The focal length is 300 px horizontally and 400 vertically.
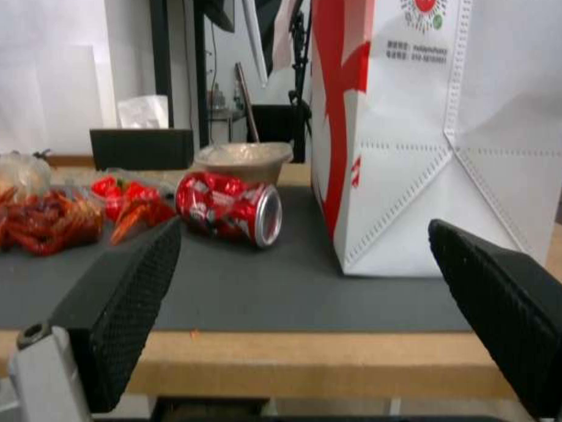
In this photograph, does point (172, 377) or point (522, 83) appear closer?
point (172, 377)

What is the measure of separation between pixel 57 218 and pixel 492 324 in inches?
17.62

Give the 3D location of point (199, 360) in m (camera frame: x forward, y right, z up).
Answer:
(0.199, -0.055, -0.076)

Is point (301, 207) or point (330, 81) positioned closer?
point (330, 81)

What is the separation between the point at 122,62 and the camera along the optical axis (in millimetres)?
841

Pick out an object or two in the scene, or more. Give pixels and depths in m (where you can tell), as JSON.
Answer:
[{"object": "crushed red can", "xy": [232, 208], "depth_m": 0.341}, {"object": "takeout bag", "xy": [436, 132], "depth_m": 0.259}, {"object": "round beige lidded bowl", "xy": [243, 159]}]

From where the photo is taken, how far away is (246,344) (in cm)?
21.2

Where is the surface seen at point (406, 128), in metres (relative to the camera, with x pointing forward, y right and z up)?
(0.259, 0.109, 0.054)

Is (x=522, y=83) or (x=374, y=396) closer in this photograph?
(x=374, y=396)

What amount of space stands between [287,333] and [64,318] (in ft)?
0.555

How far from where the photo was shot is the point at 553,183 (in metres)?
0.256

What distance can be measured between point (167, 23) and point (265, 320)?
1012mm

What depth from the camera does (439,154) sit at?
0.262 meters

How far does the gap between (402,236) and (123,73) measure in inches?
34.17

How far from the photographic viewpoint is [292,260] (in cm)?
32.7

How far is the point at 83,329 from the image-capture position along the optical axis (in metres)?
0.069

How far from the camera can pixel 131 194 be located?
43.5cm

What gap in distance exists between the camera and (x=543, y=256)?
0.876 feet
